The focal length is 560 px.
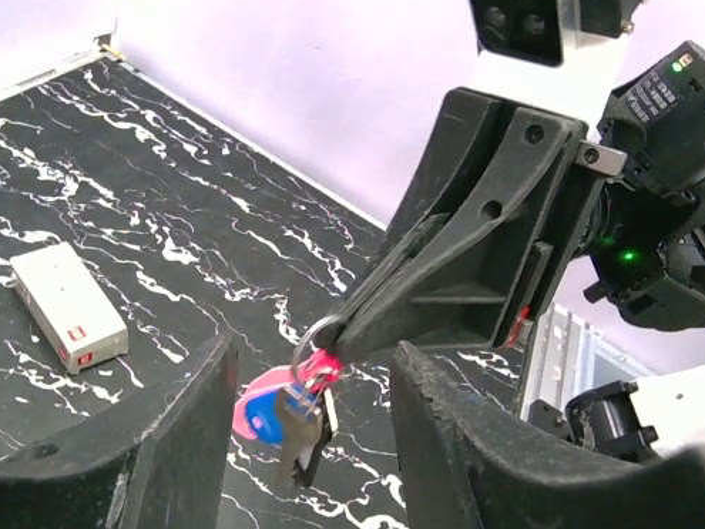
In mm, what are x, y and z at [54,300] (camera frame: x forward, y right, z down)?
(462, -256, 30)

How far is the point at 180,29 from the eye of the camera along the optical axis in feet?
2.563

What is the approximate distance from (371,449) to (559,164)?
1.276 ft

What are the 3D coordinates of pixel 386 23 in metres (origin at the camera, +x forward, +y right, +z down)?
(0.680, 0.040, -0.288)

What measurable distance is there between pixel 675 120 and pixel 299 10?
55.5 cm

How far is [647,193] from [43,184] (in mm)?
565

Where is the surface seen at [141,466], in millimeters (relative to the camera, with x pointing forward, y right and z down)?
(71, -28, 27)

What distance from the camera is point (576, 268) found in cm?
78.2

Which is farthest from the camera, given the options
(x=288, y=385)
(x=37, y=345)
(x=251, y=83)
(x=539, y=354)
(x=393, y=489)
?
(x=251, y=83)

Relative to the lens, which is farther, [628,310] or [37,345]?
[37,345]

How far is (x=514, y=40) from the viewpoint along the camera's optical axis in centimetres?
23.7

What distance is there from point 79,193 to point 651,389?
1.969 feet

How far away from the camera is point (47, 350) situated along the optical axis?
0.467m

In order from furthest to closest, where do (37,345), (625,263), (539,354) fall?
(539,354) > (37,345) > (625,263)

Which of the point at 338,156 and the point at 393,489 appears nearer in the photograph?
the point at 393,489

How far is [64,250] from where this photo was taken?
0.500 m

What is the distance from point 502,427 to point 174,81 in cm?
85.2

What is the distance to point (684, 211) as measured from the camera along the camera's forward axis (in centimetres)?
29.8

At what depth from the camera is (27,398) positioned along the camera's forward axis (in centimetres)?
43.4

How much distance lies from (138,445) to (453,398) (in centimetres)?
5.5

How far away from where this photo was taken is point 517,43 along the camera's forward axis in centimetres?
23.8

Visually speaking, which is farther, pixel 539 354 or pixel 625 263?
pixel 539 354

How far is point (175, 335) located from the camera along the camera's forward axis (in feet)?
1.740
